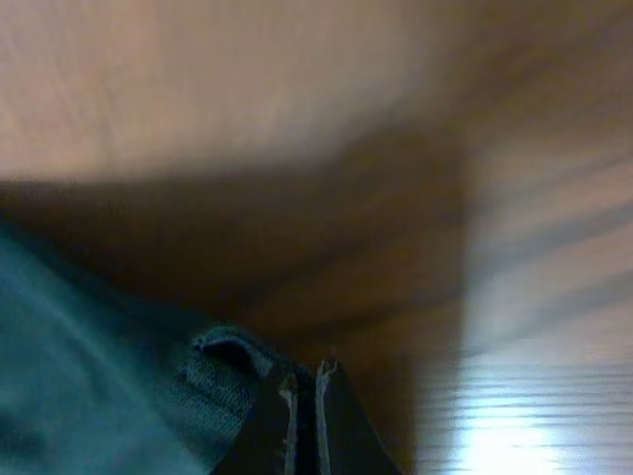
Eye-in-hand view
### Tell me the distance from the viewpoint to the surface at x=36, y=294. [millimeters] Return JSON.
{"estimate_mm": 192}

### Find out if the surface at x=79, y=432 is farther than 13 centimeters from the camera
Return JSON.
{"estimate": true}

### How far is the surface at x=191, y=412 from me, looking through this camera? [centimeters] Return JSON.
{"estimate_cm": 16.9}

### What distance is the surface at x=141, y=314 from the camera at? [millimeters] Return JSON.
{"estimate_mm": 184}

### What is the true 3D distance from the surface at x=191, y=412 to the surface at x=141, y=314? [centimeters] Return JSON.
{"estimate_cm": 4.4}

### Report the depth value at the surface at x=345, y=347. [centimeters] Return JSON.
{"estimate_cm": 16.9}

